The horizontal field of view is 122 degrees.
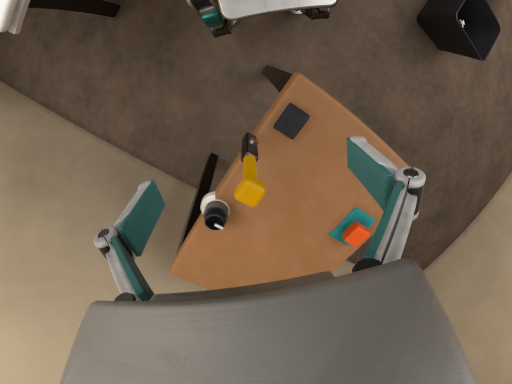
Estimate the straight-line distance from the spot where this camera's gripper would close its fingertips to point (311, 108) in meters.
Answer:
0.279

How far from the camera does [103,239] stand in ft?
0.377

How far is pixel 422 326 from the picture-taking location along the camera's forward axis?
34mm

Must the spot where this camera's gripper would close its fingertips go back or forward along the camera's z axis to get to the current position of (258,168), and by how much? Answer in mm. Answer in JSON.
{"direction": "forward", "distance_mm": 284}

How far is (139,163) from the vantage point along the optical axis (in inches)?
48.68

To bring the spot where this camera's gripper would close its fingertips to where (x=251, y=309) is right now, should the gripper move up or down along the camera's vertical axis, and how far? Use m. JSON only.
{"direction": "down", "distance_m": 0.040}

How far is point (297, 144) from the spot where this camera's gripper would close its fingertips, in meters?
0.282

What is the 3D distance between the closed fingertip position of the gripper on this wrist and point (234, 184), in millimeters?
303

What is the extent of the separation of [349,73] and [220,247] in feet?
3.412

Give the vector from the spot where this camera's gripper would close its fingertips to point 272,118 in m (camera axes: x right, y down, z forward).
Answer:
(0.033, -0.114, 0.233)

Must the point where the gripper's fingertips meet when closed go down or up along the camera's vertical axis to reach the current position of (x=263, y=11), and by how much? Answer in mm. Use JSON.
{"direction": "up", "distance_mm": 428}

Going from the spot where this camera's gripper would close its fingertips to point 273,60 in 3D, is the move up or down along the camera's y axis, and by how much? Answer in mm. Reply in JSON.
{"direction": "up", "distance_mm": 609}

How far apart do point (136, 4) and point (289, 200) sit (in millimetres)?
1181

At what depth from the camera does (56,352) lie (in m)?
0.382

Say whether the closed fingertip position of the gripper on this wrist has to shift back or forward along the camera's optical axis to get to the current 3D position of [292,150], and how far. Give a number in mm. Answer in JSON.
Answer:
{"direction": "forward", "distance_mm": 266}

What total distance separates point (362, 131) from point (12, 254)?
1.043 meters

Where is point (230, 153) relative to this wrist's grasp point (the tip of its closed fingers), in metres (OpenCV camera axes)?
(-0.133, -0.192, 1.098)

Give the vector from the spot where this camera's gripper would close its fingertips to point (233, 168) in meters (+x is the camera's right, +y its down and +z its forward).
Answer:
(-0.039, -0.031, 0.286)

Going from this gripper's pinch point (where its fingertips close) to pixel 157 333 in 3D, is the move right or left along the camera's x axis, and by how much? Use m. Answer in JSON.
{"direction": "left", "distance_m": 0.019}

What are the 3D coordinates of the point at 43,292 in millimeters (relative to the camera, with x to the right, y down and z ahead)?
(-643, 304, 476)
